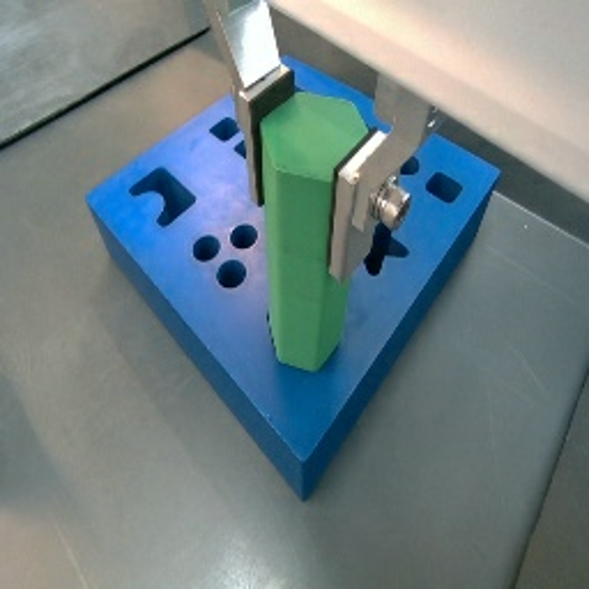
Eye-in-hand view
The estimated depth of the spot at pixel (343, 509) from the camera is 8.0 inches.
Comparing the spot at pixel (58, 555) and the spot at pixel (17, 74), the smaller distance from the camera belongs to the spot at pixel (58, 555).
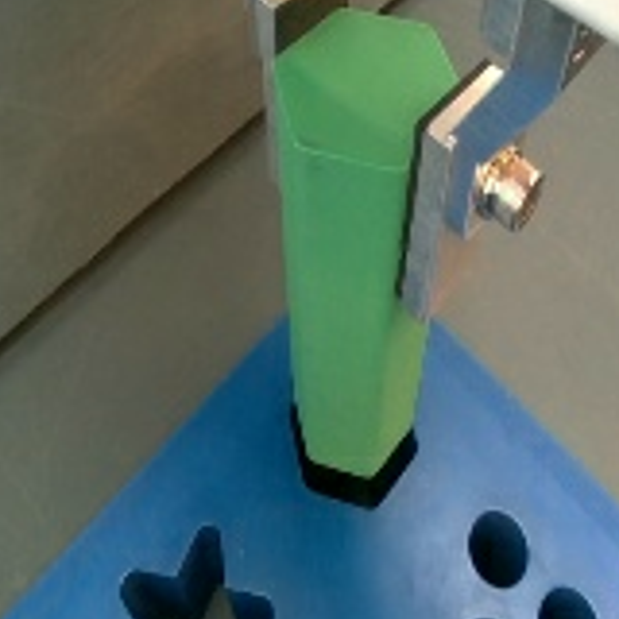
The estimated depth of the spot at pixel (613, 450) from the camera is 9.8 inches.
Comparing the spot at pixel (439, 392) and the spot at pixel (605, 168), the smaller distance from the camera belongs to the spot at pixel (439, 392).
